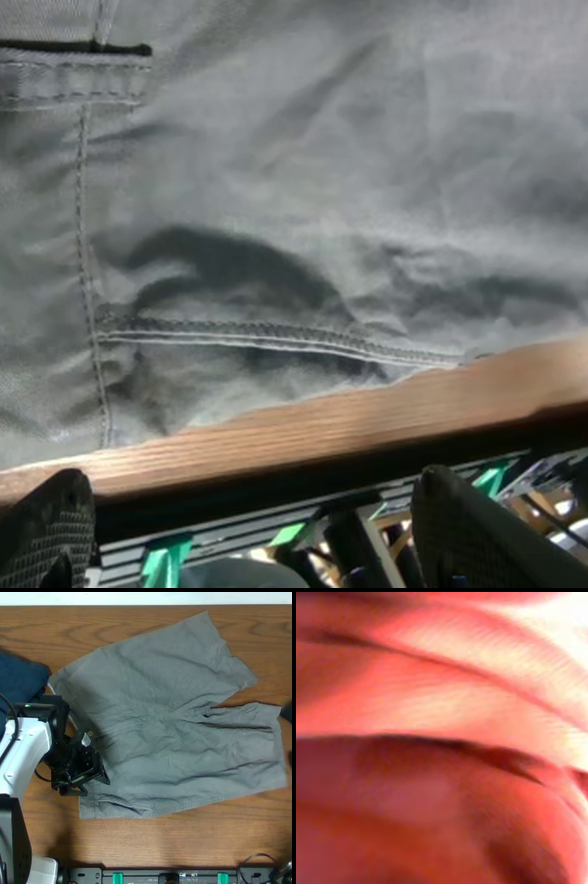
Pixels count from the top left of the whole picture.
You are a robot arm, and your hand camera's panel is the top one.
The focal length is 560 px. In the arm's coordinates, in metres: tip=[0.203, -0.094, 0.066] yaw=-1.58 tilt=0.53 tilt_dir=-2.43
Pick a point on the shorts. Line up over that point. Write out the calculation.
Shorts: pixel (353, 195)
Spot straight below the gripper: (154, 252)
Error right in the picture ≈ 0.058 m
Error up in the picture ≈ -0.003 m
Picture right, in the arm's axes = (cos(yaw), sin(yaw)) = (cos(-1.58), sin(-1.58)) = (-0.009, -1.000)
Picture up, in the arm's axes = (-sin(yaw), cos(yaw)) = (1.000, -0.009)
Move = error right · picture right + error up · picture up = 0.058 · (-0.009, -1.000) + (-0.003) · (1.000, -0.009) = (-0.004, -0.058) m
Target = tip + move = (0.203, -0.094) + (-0.004, -0.058) = (0.199, -0.152) m
Length of the move = √((-0.004)² + (-0.058)²) = 0.058 m
Lined up already (within 0.02 m)? 0.058 ≥ 0.02, so no
